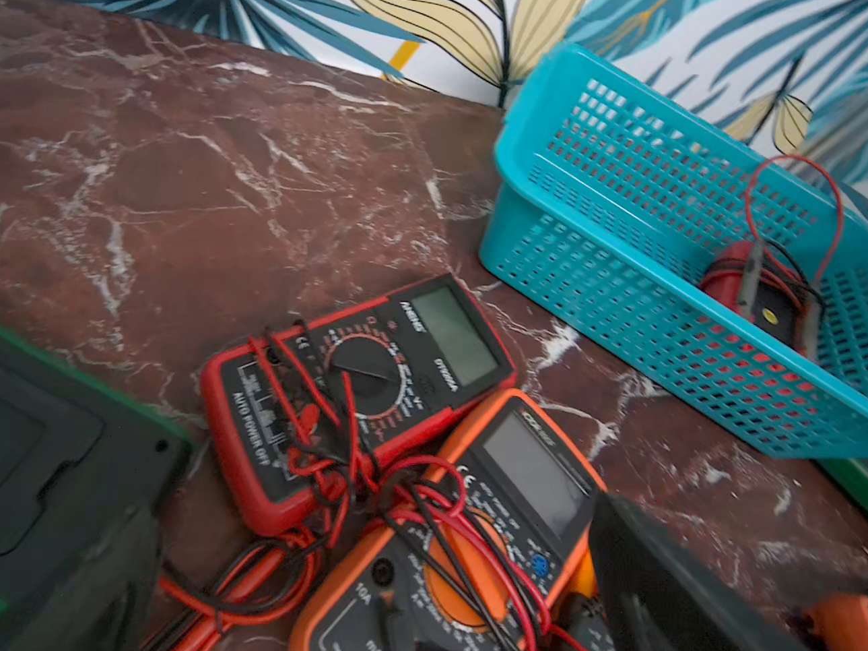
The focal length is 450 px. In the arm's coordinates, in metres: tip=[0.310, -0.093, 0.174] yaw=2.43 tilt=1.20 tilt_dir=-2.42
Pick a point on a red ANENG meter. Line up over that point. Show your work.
Red ANENG meter: pixel (419, 351)
Where the gripper would land: (262, 599)
Offset right in the image ~ 0.073 m
Offset up in the image ~ 0.119 m
Image right, in the arm's axes = (cos(yaw), sin(yaw)) = (cos(2.43), sin(2.43)) = (-0.757, 0.653)
Image up, in the arm's axes = (-sin(yaw), cos(yaw)) = (-0.653, -0.757)
Move = offset right * image right + offset up * image up = 0.073 * (-0.757, 0.653) + 0.119 * (-0.653, -0.757) = (-0.133, -0.042) m
Goal = tip + move = (0.310, -0.093) + (-0.133, -0.042) = (0.177, -0.135) m
Length of the move = sqrt((-0.133)**2 + (-0.042)**2) = 0.139 m
Lined up before moving (within 0.02 m)? 0.139 >= 0.02, so no
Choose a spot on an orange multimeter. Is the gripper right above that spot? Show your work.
Orange multimeter: pixel (535, 486)
Where the gripper would land: (262, 599)
Offset right in the image ~ 0.133 m
Offset up in the image ~ 0.048 m
Image right, in the arm's axes = (cos(yaw), sin(yaw)) = (cos(2.43), sin(2.43)) = (-0.757, 0.653)
Image up, in the arm's axes = (-sin(yaw), cos(yaw)) = (-0.653, -0.757)
Move = offset right * image right + offset up * image up = 0.133 * (-0.757, 0.653) + 0.048 * (-0.653, -0.757) = (-0.132, 0.051) m
Goal = tip + move = (0.310, -0.093) + (-0.132, 0.051) = (0.178, -0.042) m
Length of the move = sqrt((-0.132)**2 + 0.051**2) = 0.142 m
Lined up (within 0.02 m)? 0.142 >= 0.02, so no
